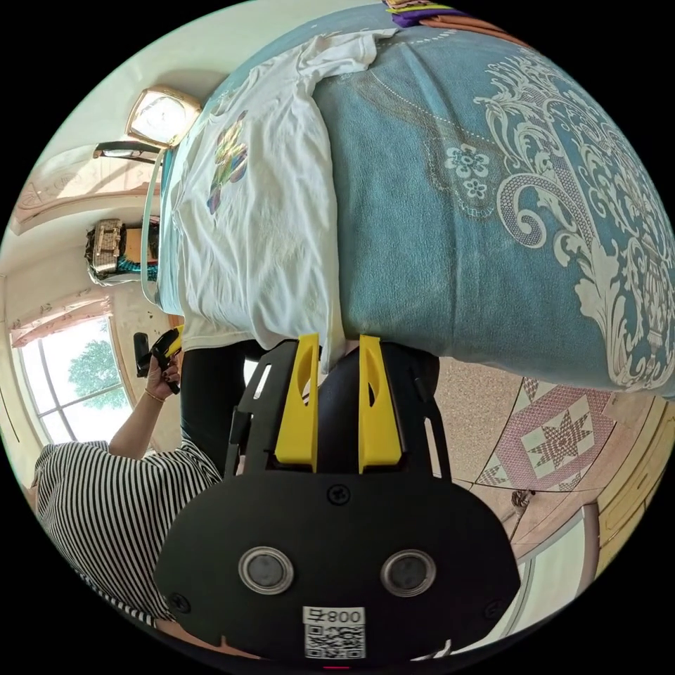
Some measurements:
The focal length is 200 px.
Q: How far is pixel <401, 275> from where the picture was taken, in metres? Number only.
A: 0.130
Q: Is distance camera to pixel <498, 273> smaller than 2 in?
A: Nope.
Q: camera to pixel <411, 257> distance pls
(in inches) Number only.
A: 4.9
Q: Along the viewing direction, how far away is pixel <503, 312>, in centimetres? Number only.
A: 9.7
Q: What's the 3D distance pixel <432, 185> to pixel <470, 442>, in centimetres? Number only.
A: 82.3
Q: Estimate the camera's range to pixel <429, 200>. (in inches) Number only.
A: 4.2
